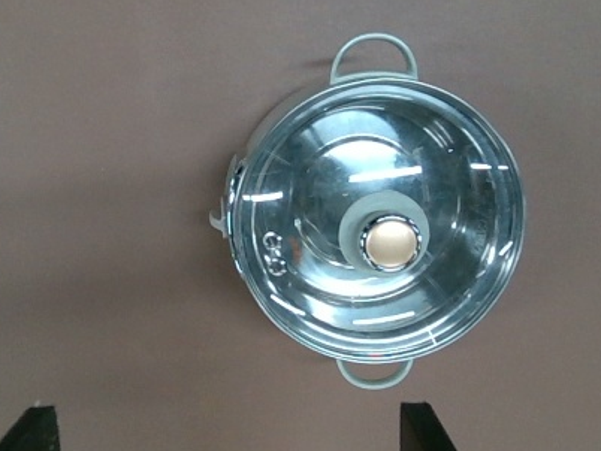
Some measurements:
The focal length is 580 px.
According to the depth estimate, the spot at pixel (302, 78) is 578mm from the camera.
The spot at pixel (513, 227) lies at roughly 495mm from the camera.
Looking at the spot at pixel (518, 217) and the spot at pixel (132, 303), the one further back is the spot at pixel (132, 303).
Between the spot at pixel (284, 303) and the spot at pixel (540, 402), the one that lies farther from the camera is the spot at pixel (540, 402).
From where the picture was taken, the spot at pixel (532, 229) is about 623mm away.
